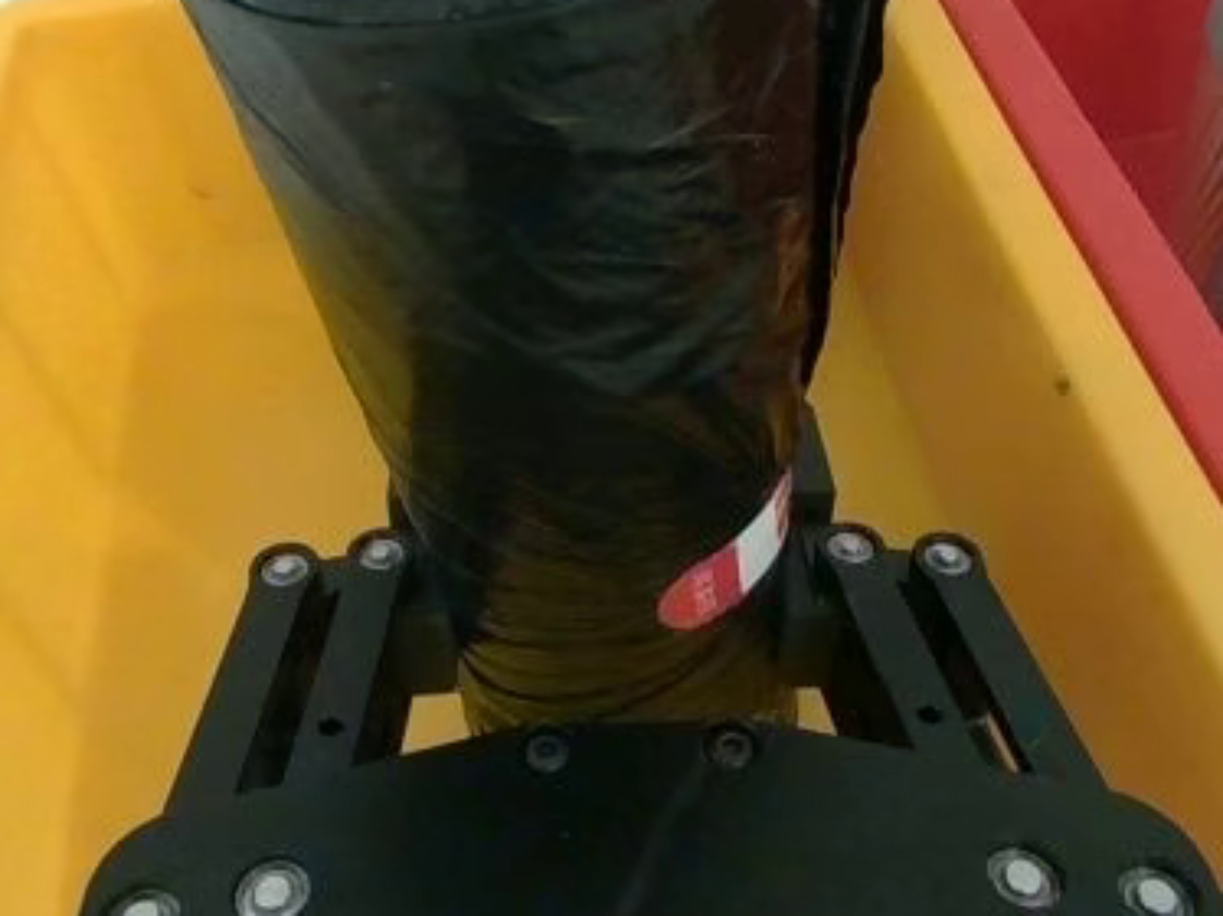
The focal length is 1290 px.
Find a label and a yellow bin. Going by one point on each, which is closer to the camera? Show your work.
Label: at (724, 577), depth ~ 14.0 cm
Yellow bin: at (106, 407), depth ~ 26.1 cm
Comparison: 14.0 < 26.1
Closer: label
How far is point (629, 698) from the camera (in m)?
0.147
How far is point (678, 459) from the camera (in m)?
0.122
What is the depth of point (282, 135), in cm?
9.4
